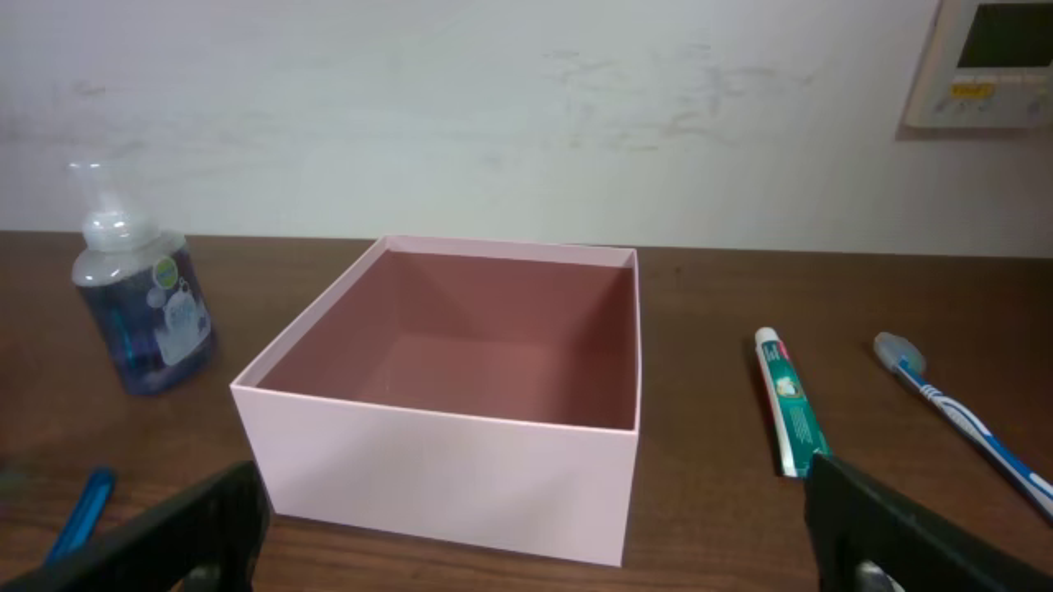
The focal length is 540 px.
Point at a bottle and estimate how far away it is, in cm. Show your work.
Pixel: (134, 270)
Edge pixels: (81, 161), (185, 377)
Span in pixels = √((185 - 81)² + (377 - 161)²) = 240 px
Physical span ≈ 16.6 cm
Distance = focal length · physical span / span in pixels = 540 · 16.6 / 240 = 37.4 cm
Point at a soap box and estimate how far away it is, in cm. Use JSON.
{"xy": [425, 387], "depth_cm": 39.8}
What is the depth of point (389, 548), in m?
0.279
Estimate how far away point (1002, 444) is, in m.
0.340
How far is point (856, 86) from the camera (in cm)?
52.0
